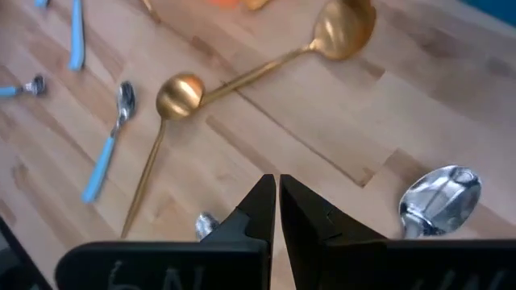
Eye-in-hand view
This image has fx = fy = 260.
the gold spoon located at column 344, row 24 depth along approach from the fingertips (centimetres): 12.2
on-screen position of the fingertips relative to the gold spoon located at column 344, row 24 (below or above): below
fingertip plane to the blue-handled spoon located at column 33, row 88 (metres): 0.262
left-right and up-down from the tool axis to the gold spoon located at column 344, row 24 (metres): right 0.056, up 0.070
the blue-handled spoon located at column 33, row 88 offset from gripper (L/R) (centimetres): left 31.6
